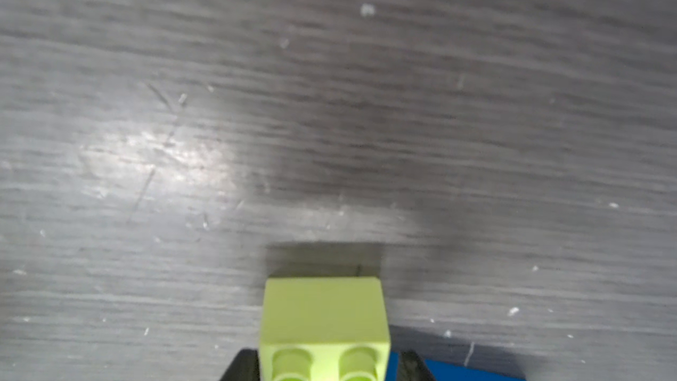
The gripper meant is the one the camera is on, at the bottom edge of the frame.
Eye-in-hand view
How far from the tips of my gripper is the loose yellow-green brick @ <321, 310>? about 0.016 meters
